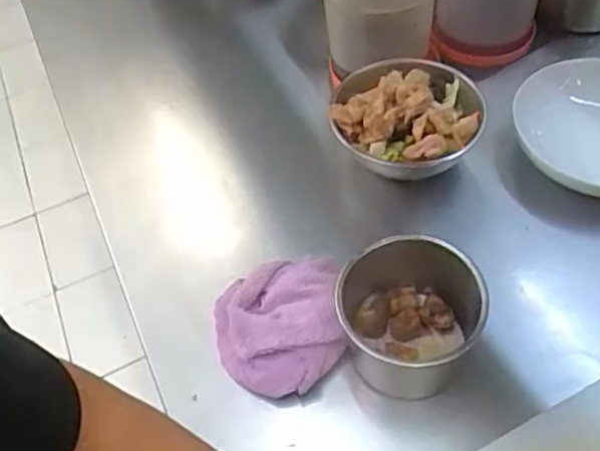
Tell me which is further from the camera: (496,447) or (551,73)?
(551,73)

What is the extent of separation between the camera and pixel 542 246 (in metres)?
0.623

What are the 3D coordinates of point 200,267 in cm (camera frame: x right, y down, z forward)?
(-20.7, 8.7, 129.0)

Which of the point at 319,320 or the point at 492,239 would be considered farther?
the point at 492,239

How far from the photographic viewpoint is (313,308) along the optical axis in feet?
1.830

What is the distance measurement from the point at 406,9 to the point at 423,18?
1.44 inches

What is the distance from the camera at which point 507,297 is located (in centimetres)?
58.9

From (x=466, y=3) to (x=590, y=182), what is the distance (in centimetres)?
34.2

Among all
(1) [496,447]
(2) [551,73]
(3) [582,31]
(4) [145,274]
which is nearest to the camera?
(1) [496,447]

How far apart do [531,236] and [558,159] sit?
9.1 centimetres

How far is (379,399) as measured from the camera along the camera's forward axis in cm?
54.5

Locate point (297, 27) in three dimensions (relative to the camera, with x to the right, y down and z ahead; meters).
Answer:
(-0.004, -0.328, 0.992)

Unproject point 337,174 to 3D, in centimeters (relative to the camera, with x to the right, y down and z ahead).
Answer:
(6.2, -8.5, 99.6)

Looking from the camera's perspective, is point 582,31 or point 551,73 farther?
point 582,31

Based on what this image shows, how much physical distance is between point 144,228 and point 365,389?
81.1 cm

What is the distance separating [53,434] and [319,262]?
324mm

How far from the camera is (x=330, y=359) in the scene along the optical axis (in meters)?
0.543

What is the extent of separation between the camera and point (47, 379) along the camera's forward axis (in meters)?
0.334

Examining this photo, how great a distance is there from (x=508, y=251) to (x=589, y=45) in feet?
1.342

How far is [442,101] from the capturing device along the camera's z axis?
2.244 feet

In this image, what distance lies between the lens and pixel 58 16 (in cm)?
103.9

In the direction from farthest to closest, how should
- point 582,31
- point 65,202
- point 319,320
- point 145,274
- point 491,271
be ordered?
point 65,202 > point 145,274 > point 582,31 > point 491,271 > point 319,320

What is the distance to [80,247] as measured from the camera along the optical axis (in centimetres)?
183.2
